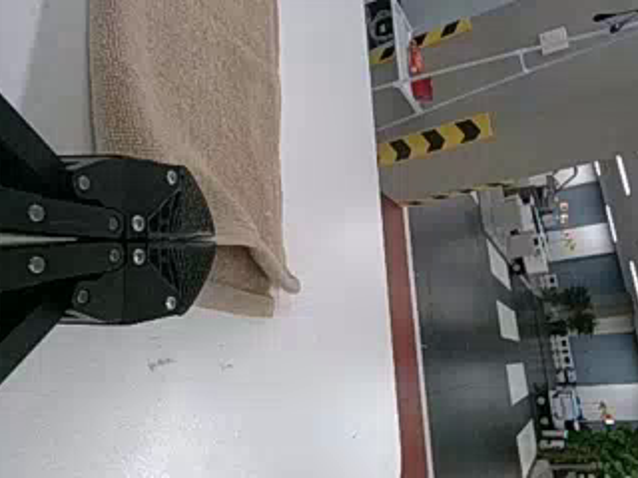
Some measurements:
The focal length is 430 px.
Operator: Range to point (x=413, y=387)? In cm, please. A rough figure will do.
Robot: 277 centimetres
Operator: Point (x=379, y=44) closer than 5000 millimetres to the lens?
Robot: yes
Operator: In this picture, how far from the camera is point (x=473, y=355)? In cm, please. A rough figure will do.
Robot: 436 centimetres
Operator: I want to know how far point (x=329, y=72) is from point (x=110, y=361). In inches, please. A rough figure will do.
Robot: 16 inches
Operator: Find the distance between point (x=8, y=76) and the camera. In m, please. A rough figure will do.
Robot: 0.22 metres
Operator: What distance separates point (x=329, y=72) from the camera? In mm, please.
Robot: 501 millimetres
